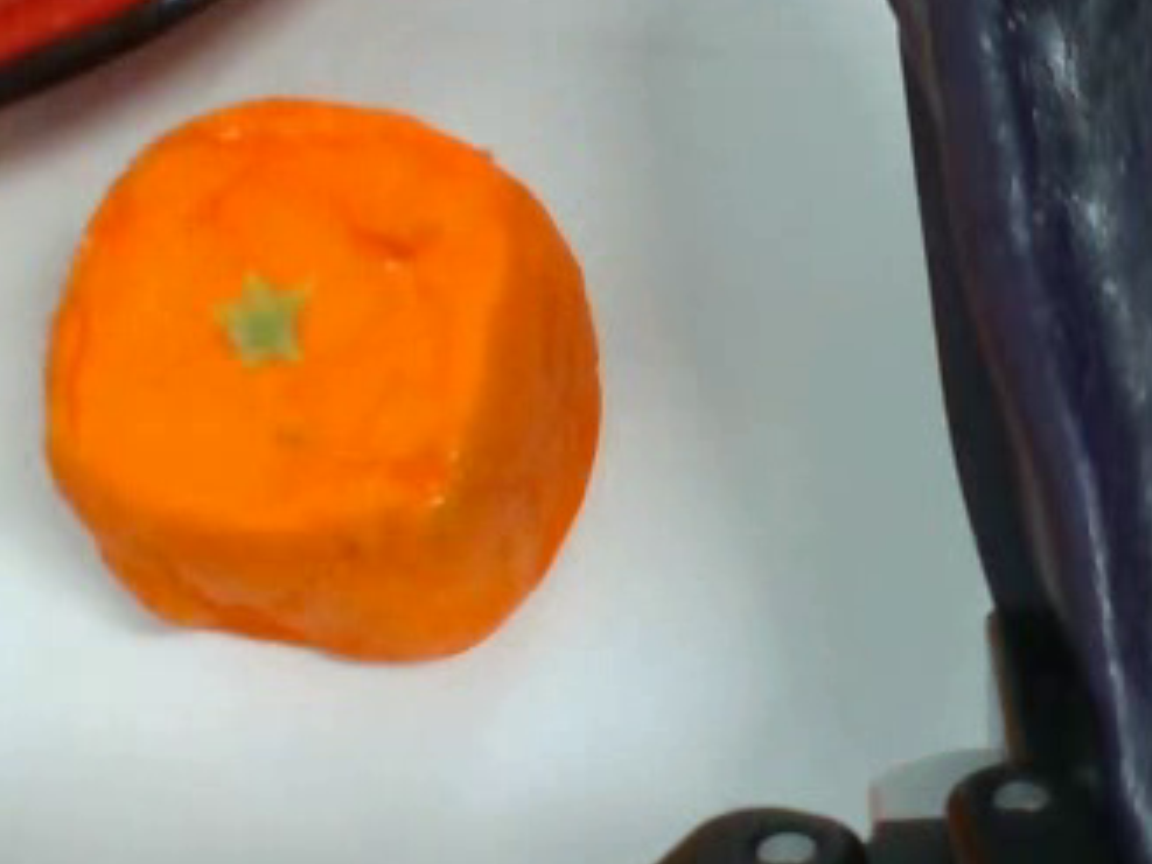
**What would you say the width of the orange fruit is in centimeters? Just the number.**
6.7

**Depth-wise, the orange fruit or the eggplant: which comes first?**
eggplant

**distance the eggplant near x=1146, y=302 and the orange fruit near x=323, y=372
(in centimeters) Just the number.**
9.4

